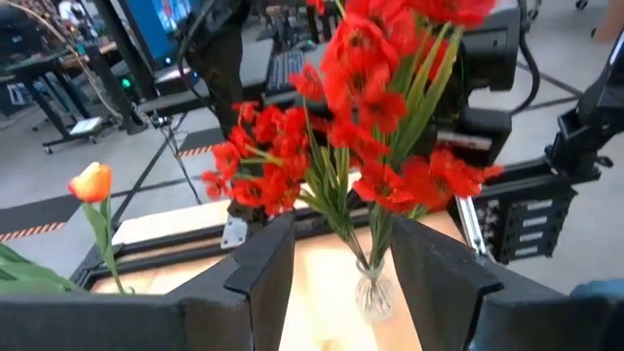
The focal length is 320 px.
How far away from the viewer does the surface at [527, 166] sit?
[1] 0.628 m
[2] 0.392 m

[1] 0.628 m

Tell me which of the surface at [501, 52] and the surface at [607, 96] is more distant from the lens.
[1] the surface at [607, 96]
[2] the surface at [501, 52]

[1] the surface at [607, 96]

Is the distance from the camera to the surface at [307, 290] greater than the distance to the surface at [74, 187]?
[1] Yes
[2] No

[1] Yes

How far from the camera would you say the surface at [542, 37] is?
[1] 7.142 m
[2] 10.293 m
[3] 3.439 m
[4] 4.956 m

[3] 3.439 m

What is the true 3D distance from the surface at [542, 37] to the surface at [527, 166]?
[1] 2.358 m
[2] 3.817 m
[3] 0.900 m
[4] 1.457 m

[2] 3.817 m

